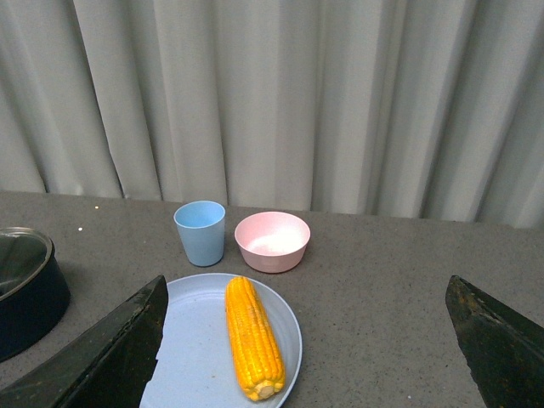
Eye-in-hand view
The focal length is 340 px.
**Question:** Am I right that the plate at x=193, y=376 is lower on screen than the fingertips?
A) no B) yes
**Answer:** B

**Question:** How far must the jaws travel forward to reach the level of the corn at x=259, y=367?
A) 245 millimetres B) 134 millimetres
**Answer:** B

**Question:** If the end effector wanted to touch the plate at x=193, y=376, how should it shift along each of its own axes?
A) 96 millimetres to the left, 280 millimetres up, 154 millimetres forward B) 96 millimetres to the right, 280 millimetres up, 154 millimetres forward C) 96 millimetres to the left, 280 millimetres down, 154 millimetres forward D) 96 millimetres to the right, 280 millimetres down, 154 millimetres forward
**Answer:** C

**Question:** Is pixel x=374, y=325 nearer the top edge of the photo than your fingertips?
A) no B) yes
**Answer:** A

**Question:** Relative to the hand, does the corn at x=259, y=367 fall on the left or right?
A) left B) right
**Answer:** A

